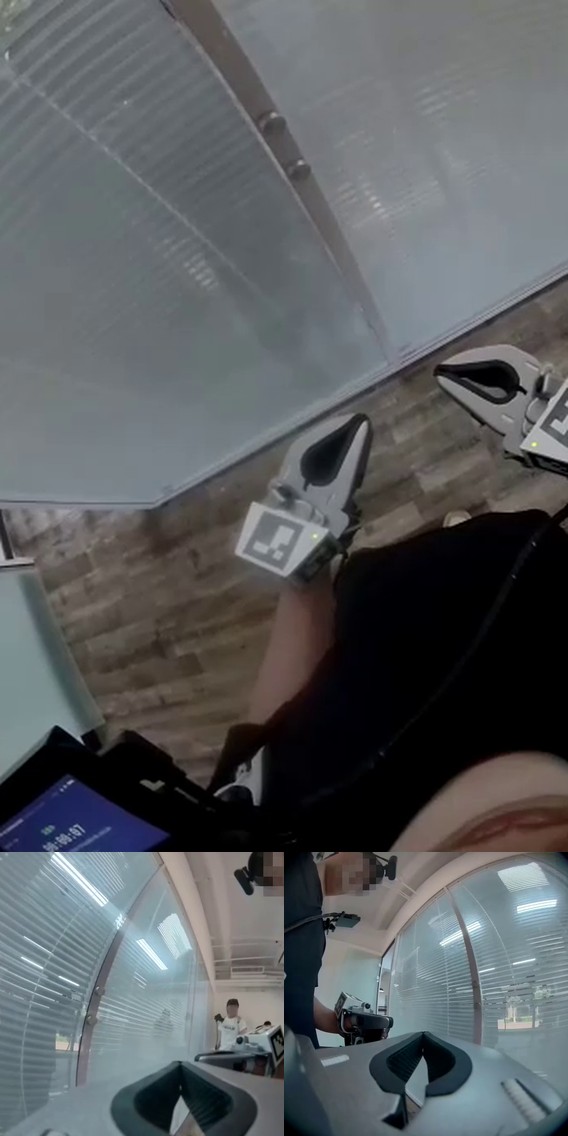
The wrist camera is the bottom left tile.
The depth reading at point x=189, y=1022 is 45.7 inches.
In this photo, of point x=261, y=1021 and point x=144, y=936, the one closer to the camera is point x=144, y=936.
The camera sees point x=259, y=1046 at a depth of 5.3 inches.
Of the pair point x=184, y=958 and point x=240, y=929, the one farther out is point x=240, y=929.
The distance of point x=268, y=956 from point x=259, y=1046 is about 155.6 inches.
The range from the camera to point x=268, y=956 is 83.0 inches.
